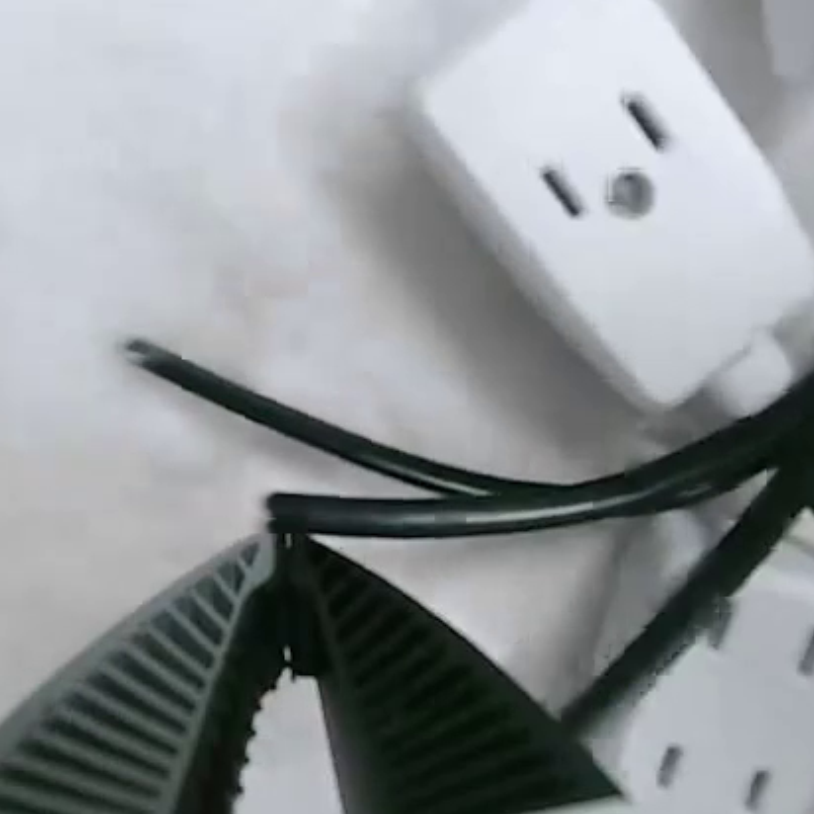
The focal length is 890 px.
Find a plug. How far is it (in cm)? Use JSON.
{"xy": [579, 133], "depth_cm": 10.5}
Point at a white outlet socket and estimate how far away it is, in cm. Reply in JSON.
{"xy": [728, 747], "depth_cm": 12.2}
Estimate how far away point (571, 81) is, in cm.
10.4
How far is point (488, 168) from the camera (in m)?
0.107
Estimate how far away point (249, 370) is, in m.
0.136
